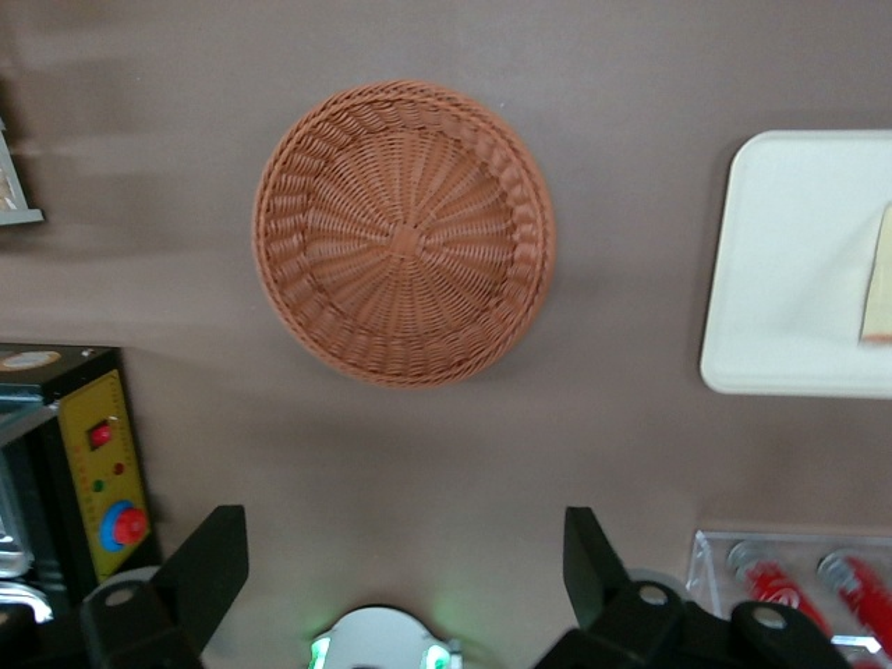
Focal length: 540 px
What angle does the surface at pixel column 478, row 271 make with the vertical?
88 deg.
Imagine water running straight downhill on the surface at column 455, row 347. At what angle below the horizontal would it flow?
47 deg.
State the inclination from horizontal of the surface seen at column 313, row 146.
53 deg.
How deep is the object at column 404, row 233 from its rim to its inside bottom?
2 inches.
